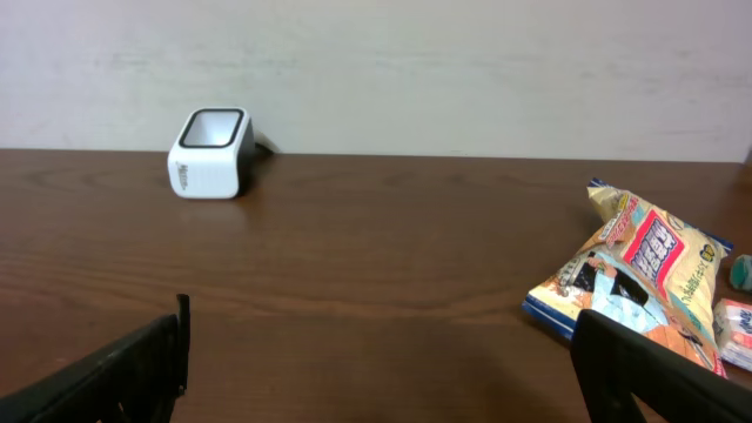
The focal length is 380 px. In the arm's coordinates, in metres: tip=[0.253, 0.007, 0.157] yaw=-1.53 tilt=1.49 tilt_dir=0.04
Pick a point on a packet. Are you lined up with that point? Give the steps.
Packet: pixel (638, 275)
Going straight down, the gripper lands: below the picture
Error right in the picture: about 0.201 m
Error up in the picture: about 0.166 m
Picture right, in the arm's axes = (cos(yaw), sin(yaw)) = (cos(-1.53), sin(-1.53)) = (0.041, -0.999)
Picture up, in the arm's axes = (-sin(yaw), cos(yaw)) = (0.999, 0.041)
Move = error right * picture right + error up * picture up = 0.201 * (0.041, -0.999) + 0.166 * (0.999, 0.041) = (0.174, -0.194) m
Target = tip + move = (0.253, 0.007) + (0.174, -0.194) = (0.427, -0.187) m
Length of the move = sqrt(0.174^2 + (-0.194)^2) = 0.261 m
Lined up (within 0.02 m)? 0.261 >= 0.02, so no
